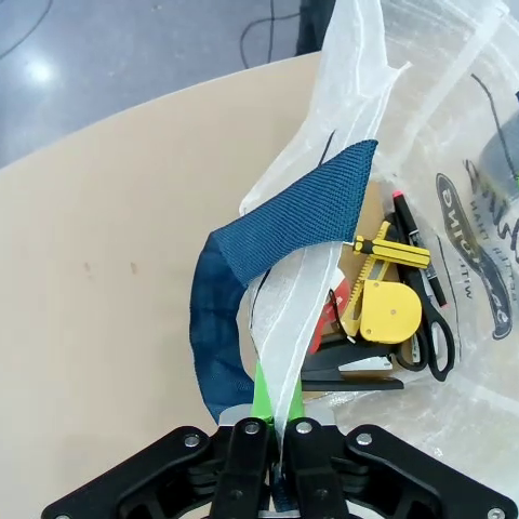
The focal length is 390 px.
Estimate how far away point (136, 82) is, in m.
1.38
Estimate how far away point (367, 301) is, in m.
0.34
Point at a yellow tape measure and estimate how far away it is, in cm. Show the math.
Pixel: (390, 311)
Opposite edges: (387, 342), (394, 282)
Size in pixels = sqrt((394 - 387)^2 + (342 - 282)^2) = 60 px
Actual size ≈ 5.5 cm
Depth = focal length * actual size / size in pixels = 390 * 5.5 / 60 = 35.8 cm
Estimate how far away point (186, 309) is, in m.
0.41
